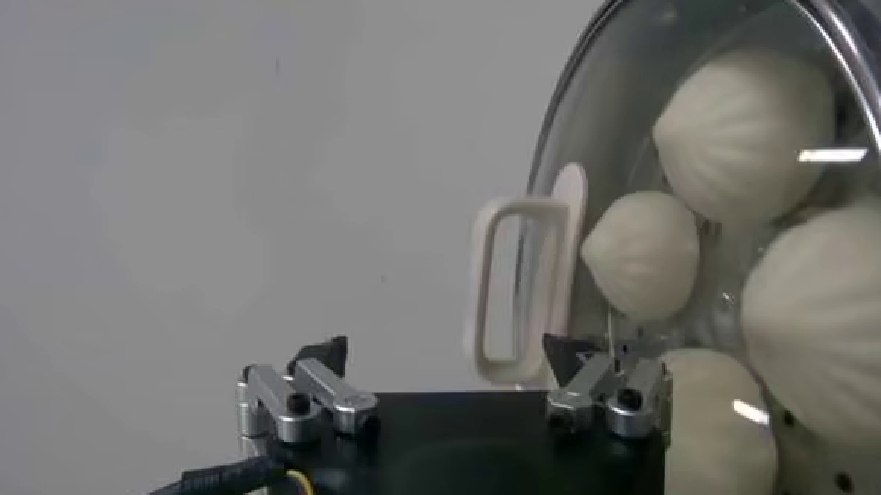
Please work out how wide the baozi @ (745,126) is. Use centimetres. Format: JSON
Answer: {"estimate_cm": 6.7}
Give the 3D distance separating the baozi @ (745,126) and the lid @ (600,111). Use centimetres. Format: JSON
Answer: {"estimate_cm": 10.5}
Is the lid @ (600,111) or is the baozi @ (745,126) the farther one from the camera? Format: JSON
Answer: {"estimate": "lid"}
